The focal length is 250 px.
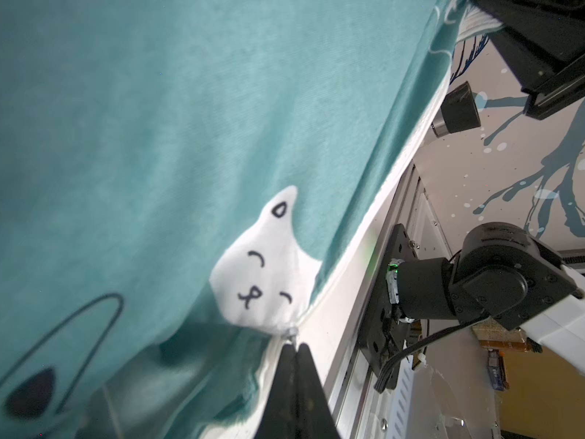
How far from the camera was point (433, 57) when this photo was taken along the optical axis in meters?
0.134

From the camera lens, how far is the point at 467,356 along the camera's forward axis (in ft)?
1.639

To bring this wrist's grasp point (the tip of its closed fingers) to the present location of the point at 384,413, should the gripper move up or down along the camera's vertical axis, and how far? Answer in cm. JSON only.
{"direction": "down", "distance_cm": 12.7}

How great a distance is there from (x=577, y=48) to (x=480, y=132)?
36.7 cm

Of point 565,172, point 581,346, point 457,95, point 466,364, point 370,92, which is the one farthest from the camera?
point 466,364

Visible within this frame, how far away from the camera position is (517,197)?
1.548 ft

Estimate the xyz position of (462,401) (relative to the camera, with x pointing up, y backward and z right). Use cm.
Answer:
(-28.6, -41.5, 28.5)

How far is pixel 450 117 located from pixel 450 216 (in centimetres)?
28.1

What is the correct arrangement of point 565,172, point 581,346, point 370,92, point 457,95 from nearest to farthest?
1. point 370,92
2. point 581,346
3. point 457,95
4. point 565,172

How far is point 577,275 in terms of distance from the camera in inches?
8.38

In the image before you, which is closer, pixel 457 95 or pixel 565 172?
pixel 457 95

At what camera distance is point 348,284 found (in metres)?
0.252

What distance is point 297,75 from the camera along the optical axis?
0.236ft

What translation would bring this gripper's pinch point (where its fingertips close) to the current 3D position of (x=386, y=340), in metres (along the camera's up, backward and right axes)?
(-0.069, -0.162, 0.098)

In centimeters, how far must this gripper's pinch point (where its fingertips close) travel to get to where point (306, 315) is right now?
1.7

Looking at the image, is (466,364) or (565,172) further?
(466,364)

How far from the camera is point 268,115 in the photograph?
69 mm

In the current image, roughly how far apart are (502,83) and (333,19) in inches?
19.06

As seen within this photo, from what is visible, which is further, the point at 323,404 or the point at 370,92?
the point at 370,92

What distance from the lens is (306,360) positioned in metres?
0.079

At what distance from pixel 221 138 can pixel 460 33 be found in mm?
188

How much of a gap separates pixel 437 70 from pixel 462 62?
387 mm

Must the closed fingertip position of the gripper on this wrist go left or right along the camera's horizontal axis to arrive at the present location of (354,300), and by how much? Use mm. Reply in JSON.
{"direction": "right", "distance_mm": 63}

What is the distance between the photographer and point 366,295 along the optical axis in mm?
272

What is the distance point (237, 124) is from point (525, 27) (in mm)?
196

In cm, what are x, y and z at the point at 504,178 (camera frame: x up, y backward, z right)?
(7.4, -46.6, 40.3)

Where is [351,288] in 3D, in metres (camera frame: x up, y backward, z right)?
(-0.066, -0.255, 0.061)
